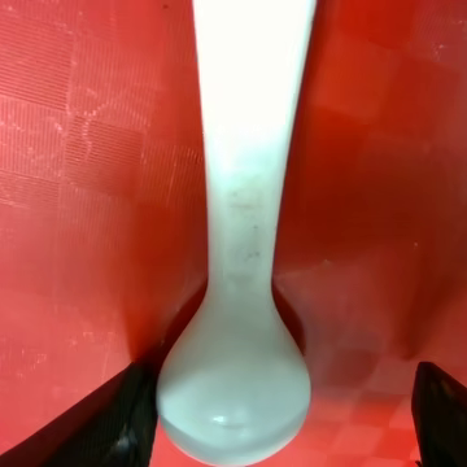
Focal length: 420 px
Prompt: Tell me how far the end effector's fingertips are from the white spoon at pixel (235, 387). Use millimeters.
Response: 15 mm from the fingertips.

